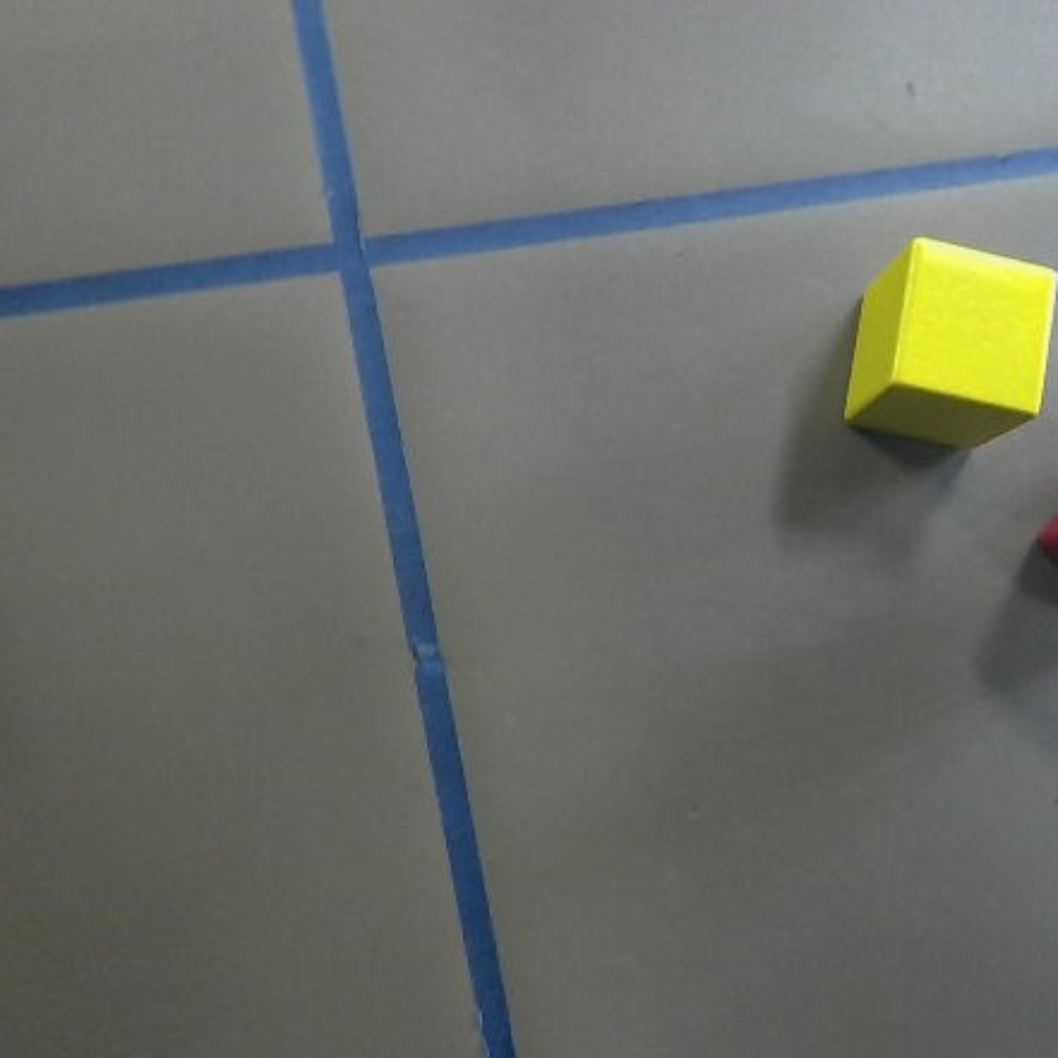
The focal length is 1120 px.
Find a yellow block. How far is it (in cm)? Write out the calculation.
Location: (948, 365)
Opposite edges: (937, 440), (968, 250)
Apparent span = sqrt((968 - 937)^2 + (440 - 250)^2) = 193 px
Actual span: about 6.2 cm
Distance = focal length * actual span / apparent span = 1120 * 6.2 / 193 = 36.0 cm
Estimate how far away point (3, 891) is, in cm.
33.9
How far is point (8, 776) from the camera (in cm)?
34.2
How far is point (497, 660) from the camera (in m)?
0.368
